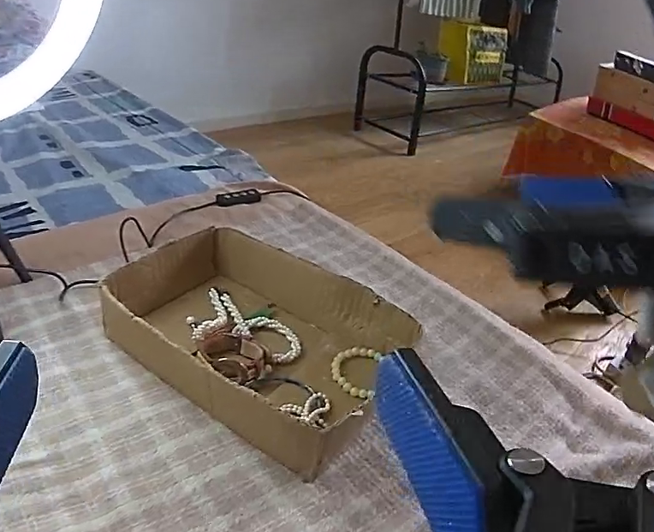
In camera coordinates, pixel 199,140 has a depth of one hundred one centimetres.
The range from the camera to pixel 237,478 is thirty-seven centimetres.
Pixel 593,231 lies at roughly fifteen centimetres from the camera.
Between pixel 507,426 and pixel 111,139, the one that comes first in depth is pixel 507,426.
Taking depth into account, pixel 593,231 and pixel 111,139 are one hundred centimetres apart.
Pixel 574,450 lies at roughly forty-three centimetres from the camera.
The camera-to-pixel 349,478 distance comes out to thirty-nine centimetres.
